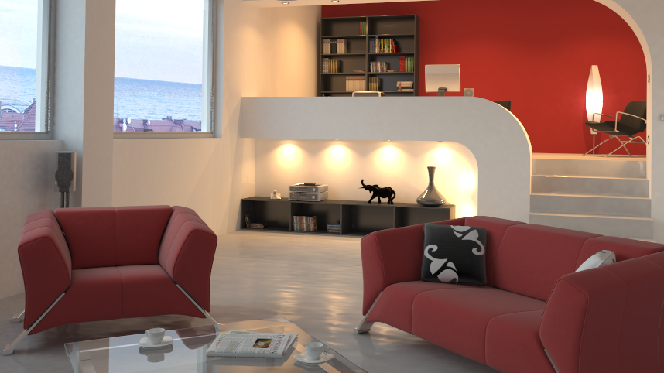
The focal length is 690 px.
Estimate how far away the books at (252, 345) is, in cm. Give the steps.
Edges: (212, 342), (291, 344)
Actual span: about 37.0 cm
Span in the image = sqrt((291 - 212)^2 + (344 - 342)^2) = 79 px
Depth = focal length * actual span / span in the image = 690 * 37.0 / 79 = 323.2 cm
